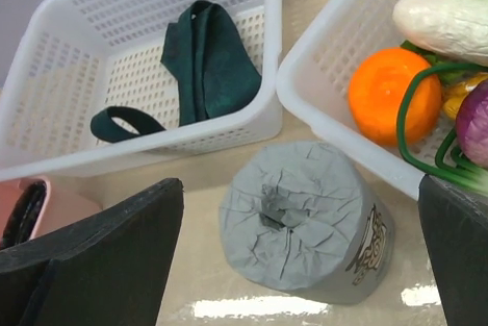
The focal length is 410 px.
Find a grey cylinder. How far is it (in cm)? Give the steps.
Position in the image: (307, 231)
Edges: (288, 293), (330, 145)
Size in the image = √((330 - 288)² + (293 - 145)²) = 154 px
Physical size ≈ 9.7 cm
Distance = focal length × physical size / size in the image = 410 × 9.7 / 154 = 25.8 cm
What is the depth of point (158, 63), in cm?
54.8
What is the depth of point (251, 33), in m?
0.51
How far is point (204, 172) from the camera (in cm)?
45.1
